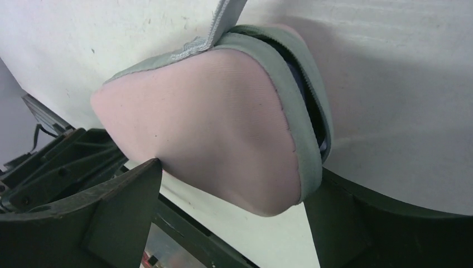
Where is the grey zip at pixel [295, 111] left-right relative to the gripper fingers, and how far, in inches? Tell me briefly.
1.0 inches right or so.
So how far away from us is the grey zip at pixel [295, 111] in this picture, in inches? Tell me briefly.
Roughly 3.3 inches.
